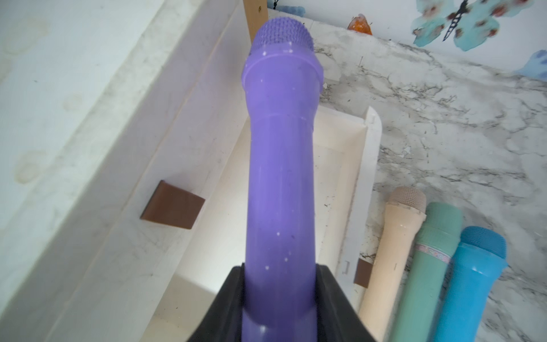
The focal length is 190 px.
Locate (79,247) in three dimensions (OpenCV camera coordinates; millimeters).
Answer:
(-73, 27, 71)

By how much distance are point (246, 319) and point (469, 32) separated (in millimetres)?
524

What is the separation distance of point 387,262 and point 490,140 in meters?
0.272

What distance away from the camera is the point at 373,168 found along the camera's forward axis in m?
0.167

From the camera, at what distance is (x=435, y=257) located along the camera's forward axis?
0.246 metres

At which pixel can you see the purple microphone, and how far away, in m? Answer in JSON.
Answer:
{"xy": [281, 165], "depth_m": 0.085}

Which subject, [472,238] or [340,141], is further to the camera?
[472,238]

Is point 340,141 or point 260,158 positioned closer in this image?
point 260,158

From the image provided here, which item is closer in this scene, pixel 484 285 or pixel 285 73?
pixel 285 73

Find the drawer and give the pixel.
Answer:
[349,154]

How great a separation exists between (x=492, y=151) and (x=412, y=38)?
24.4cm

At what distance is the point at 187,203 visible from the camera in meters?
0.116

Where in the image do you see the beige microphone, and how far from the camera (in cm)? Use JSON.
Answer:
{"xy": [393, 242], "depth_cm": 25.4}

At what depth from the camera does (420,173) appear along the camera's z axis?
0.309 m

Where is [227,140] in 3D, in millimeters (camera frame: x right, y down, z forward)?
(-38, -22, 152)

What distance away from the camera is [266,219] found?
80mm

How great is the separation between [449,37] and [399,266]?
0.400 m

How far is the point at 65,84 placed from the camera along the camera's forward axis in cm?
9.2

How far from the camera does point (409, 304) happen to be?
242mm

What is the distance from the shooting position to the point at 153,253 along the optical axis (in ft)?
0.373
